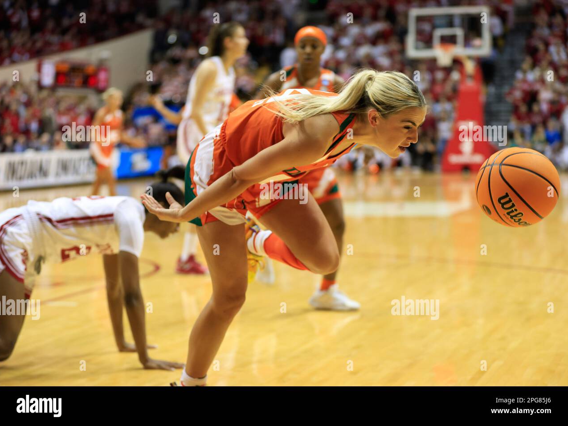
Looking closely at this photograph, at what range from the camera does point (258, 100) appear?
3.30 m

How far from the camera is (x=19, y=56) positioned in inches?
819

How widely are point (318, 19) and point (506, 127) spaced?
9000mm

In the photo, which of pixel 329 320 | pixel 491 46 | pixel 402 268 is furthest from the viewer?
pixel 491 46

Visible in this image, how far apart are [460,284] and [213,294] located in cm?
330

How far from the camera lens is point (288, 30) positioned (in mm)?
24219

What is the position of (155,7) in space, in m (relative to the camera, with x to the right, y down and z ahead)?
(-4.98, -7.96, 26.30)

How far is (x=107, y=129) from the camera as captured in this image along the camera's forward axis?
1194 centimetres

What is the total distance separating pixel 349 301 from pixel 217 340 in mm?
2170

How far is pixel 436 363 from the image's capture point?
3867 millimetres

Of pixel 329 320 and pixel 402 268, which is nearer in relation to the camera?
pixel 329 320

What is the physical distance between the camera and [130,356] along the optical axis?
160 inches

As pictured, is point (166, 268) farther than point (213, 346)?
Yes

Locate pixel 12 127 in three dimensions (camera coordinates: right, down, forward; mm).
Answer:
(-6725, -2111, 16779)

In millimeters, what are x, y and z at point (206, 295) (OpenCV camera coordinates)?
(-642, 685, 5617)

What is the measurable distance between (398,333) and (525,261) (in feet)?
9.73

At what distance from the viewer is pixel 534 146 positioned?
1755cm

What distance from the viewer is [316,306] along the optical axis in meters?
5.25

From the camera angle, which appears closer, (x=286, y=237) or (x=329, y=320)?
(x=286, y=237)

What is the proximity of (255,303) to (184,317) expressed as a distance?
67 centimetres

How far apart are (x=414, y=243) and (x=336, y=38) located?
1633 centimetres

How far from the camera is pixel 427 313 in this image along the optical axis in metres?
5.00

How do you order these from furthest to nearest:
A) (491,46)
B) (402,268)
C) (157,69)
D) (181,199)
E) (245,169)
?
(157,69) → (491,46) → (402,268) → (181,199) → (245,169)
